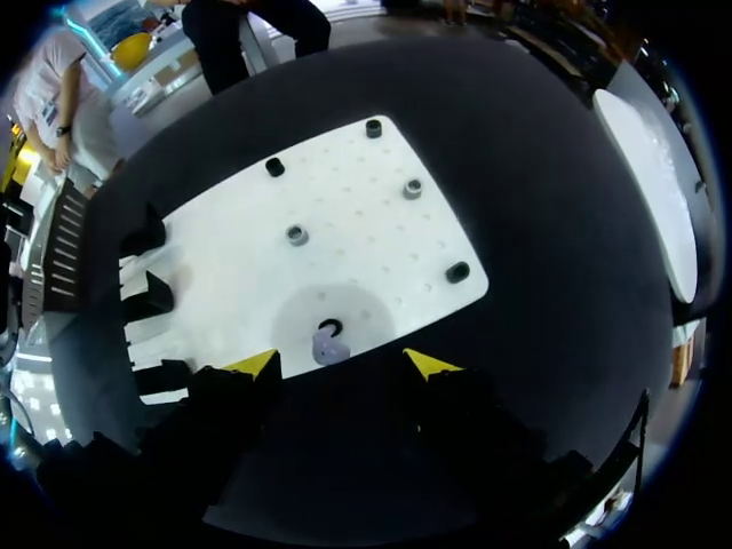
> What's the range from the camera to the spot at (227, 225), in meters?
0.158 meters
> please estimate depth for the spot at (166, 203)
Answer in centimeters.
18.0 centimeters
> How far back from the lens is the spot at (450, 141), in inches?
6.4 inches
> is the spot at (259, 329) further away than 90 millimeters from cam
Yes
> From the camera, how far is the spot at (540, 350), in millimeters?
119 millimeters
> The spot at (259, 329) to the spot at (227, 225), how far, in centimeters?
7.9 centimeters
